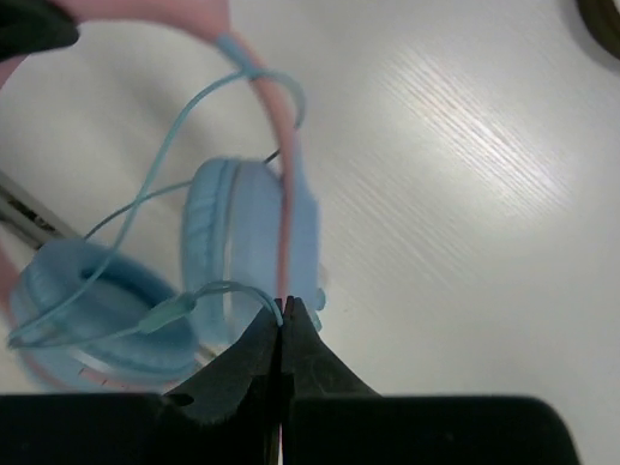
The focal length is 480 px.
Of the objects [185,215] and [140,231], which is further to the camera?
[140,231]

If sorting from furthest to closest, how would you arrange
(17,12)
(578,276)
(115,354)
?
(578,276) → (115,354) → (17,12)

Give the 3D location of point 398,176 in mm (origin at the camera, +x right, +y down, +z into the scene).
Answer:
(70, -44, 380)

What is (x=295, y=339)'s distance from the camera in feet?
0.345

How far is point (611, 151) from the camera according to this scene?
379 millimetres

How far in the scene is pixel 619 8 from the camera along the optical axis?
0.362 metres

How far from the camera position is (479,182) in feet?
1.253

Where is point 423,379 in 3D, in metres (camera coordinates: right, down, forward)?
(0.098, 0.127, 0.407)

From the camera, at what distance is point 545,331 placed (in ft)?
1.319

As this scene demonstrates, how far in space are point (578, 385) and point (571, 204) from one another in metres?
0.160

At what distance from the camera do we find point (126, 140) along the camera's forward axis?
37.3 cm

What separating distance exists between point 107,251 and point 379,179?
0.721ft

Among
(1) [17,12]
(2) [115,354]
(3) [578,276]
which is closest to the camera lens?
(1) [17,12]

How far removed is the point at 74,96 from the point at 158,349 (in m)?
0.252

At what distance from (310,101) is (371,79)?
50mm

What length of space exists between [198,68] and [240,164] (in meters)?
0.194

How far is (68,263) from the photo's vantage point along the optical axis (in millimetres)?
214

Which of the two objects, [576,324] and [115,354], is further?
[576,324]

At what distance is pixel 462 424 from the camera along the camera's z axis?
0.104ft

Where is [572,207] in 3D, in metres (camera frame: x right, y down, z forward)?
(0.213, -0.020, 0.386)

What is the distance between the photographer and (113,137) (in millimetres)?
373

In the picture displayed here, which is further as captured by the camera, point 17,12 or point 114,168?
point 114,168

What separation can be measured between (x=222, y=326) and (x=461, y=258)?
0.253 meters
